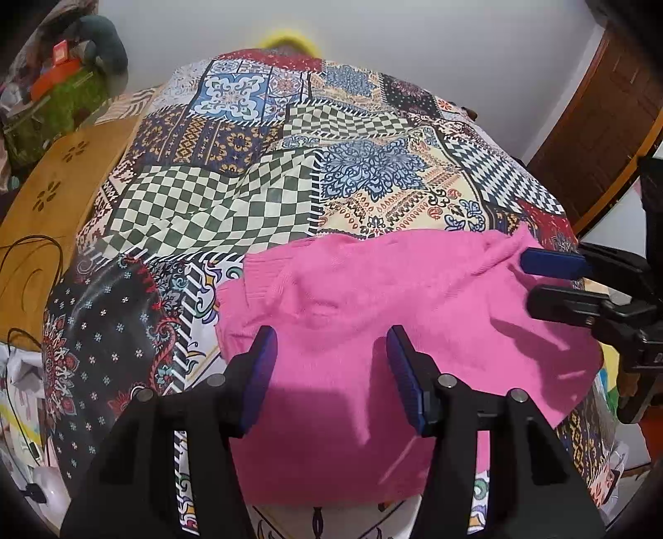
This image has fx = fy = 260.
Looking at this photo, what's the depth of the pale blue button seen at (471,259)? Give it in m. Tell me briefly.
I don't see any pale blue button in this image.
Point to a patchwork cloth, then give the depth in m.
(249,199), 0.237 metres
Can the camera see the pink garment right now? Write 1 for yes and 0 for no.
1
